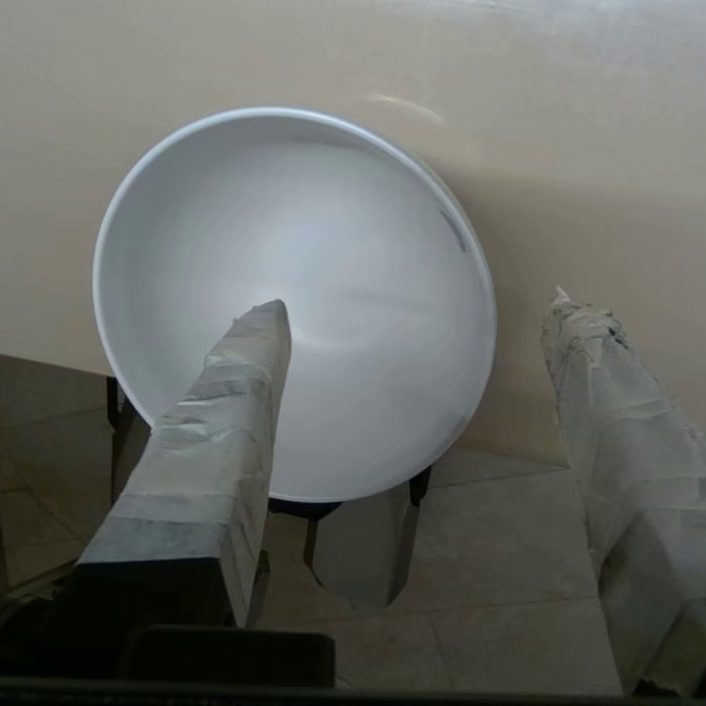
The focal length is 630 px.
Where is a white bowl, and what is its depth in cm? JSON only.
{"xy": [274, 207], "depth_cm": 20.0}
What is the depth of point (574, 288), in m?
0.216
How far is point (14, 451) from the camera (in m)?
1.440
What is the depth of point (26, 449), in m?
1.431
